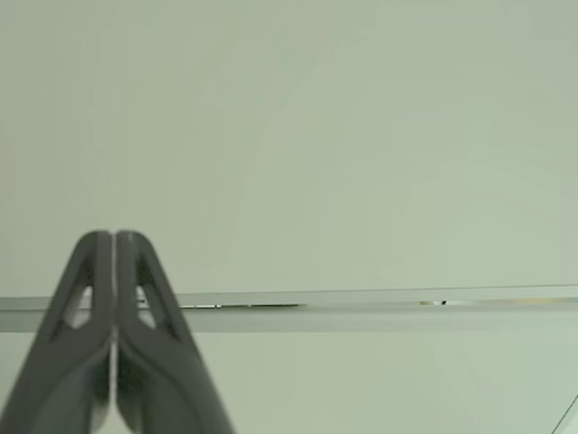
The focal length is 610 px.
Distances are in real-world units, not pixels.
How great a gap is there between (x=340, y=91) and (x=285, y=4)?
11.8 centimetres

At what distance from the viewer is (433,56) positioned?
695mm

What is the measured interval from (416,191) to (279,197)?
0.16 m

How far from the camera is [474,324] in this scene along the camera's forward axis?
0.95 metres

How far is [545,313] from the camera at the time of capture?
956 mm

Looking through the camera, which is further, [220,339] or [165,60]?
[220,339]

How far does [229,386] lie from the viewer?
969 mm

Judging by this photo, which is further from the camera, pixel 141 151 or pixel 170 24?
pixel 141 151

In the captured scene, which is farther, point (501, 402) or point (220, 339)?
point (501, 402)

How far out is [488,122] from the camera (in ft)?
2.49

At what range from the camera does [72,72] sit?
0.62 m

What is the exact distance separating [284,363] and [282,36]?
509 millimetres

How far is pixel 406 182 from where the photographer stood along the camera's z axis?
79.6 cm

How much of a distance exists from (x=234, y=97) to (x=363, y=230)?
0.844 feet

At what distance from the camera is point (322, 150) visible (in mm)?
744

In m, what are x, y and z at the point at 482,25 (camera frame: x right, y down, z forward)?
(0.183, -0.189, 0.682)

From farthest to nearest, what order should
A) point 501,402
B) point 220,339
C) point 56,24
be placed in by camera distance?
1. point 501,402
2. point 220,339
3. point 56,24

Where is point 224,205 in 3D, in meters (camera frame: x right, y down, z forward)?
(-0.077, -0.014, 0.770)

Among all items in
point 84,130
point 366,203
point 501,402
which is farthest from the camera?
point 501,402

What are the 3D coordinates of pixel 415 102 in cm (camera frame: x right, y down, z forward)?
(13.0, -12.3, 72.7)

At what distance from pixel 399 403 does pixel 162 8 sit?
0.73 meters

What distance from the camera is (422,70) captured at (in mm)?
702

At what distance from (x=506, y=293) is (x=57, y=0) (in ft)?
2.30
